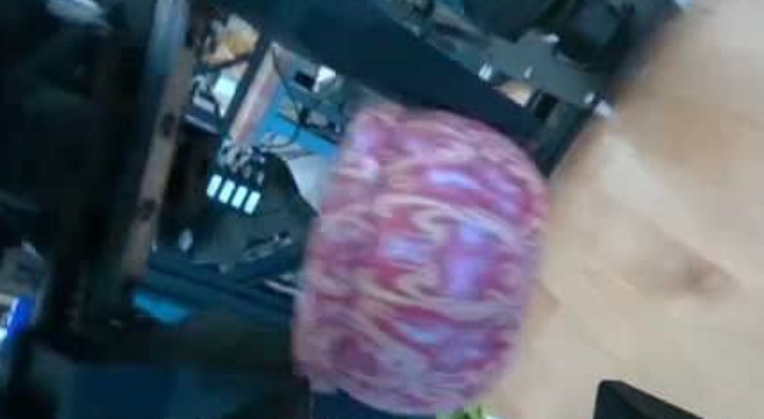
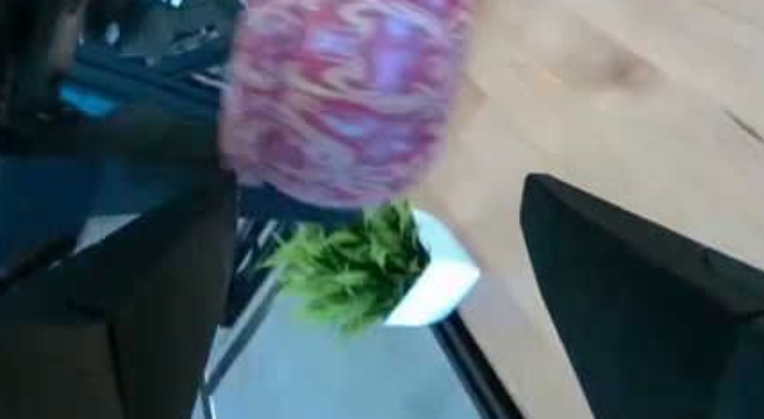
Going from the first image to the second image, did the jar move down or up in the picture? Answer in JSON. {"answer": "up"}
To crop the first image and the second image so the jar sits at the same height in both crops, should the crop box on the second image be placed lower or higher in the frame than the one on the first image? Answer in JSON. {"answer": "higher"}
